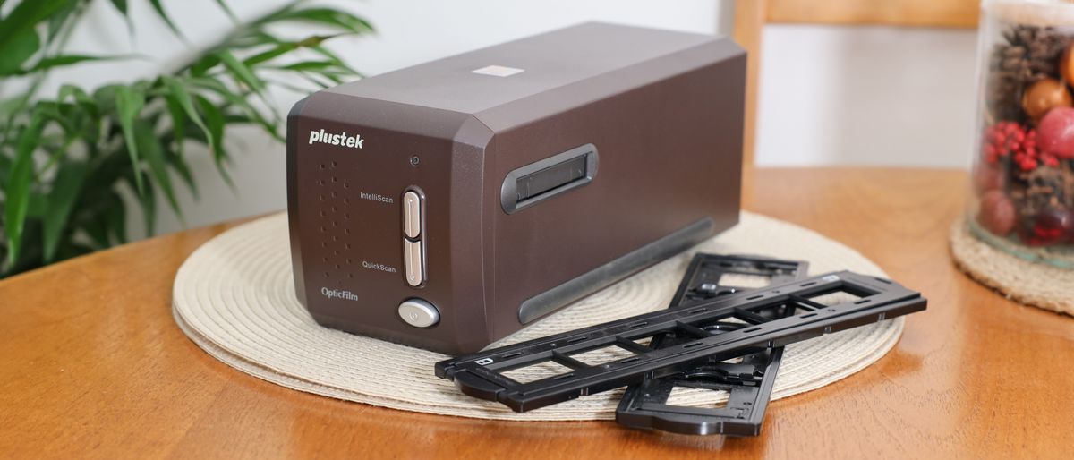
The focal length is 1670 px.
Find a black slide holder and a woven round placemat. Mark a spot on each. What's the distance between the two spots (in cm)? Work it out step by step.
Black slide holder: pixel (753, 310), depth ≈ 90.7 cm
Woven round placemat: pixel (403, 379), depth ≈ 85.2 cm
Offset in the image plane ≈ 18.8 cm
Depth offset = 90.7 - 85.2 = 5.5 cm
Straight-line distance = sqrt(offset in the image plane^2 + depth offset^2) = sqrt(18.8^2 + 5.5^2) = 19.6 cm
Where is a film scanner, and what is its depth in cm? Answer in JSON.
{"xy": [509, 181], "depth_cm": 85.0}
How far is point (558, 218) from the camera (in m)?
0.897
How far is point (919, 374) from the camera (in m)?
0.887
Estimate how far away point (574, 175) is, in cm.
90.4
